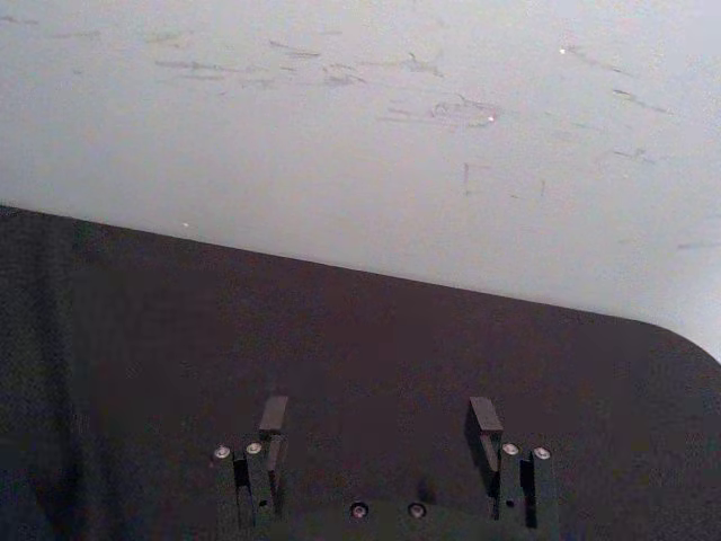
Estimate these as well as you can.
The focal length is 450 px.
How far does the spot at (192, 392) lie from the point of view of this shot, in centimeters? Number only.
28.0
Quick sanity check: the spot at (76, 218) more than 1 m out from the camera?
No
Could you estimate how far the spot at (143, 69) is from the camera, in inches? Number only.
14.2
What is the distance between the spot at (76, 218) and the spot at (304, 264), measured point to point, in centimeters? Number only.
24.7
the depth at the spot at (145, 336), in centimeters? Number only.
31.4
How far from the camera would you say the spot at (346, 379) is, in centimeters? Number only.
30.4
